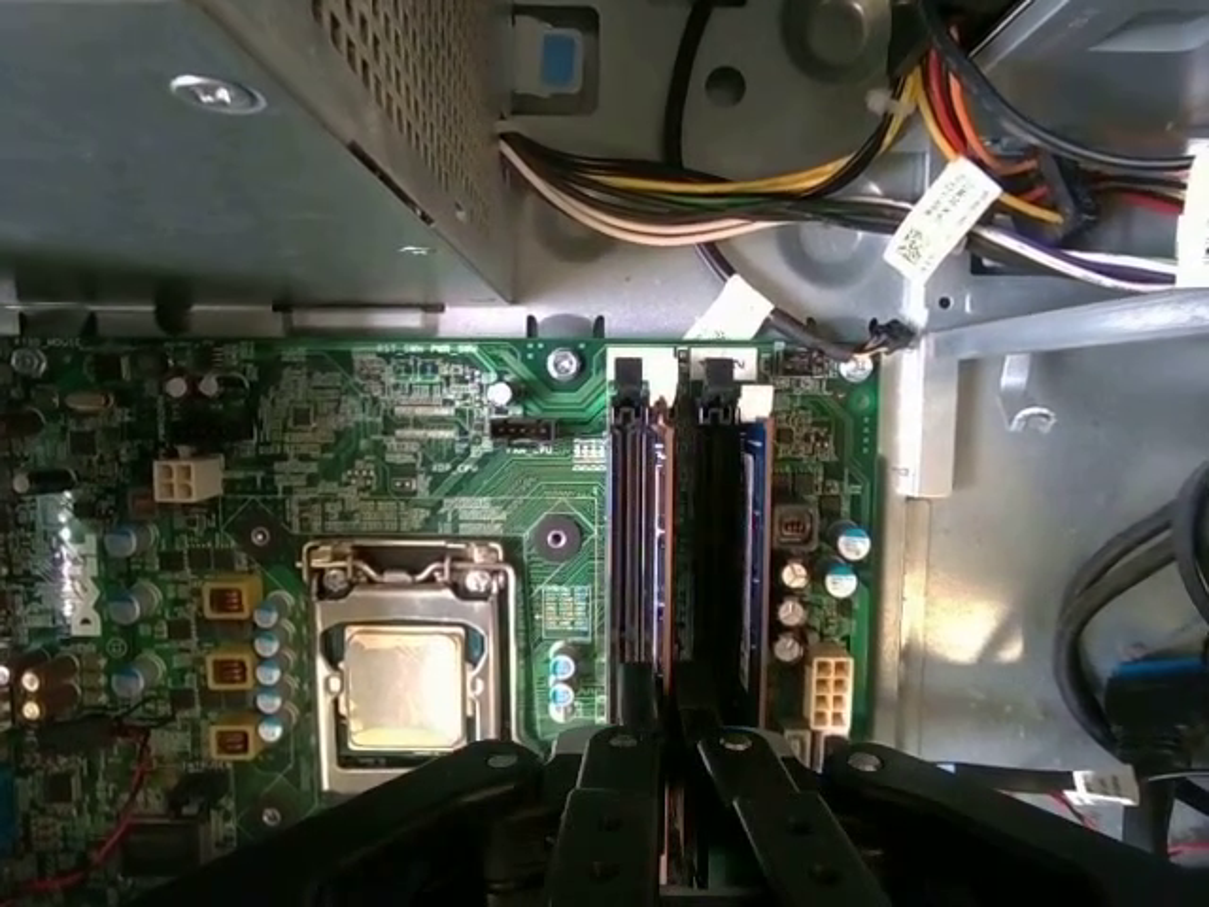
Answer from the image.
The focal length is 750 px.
[request] In which direction, left or right, would the green motherboard at pixel (305, 565) need to slide to be horizontally centred in this wrist-camera image?
[reply] right
[request] In the picture, does the path from the green motherboard at pixel (305, 565) to the processor socket at pixel (405, 703) go down or up?
[reply] down
[request] In this gripper camera view, is the processor socket at pixel (405, 703) narrow enough to fit between fingers that open to 0.061 meters?
[reply] yes
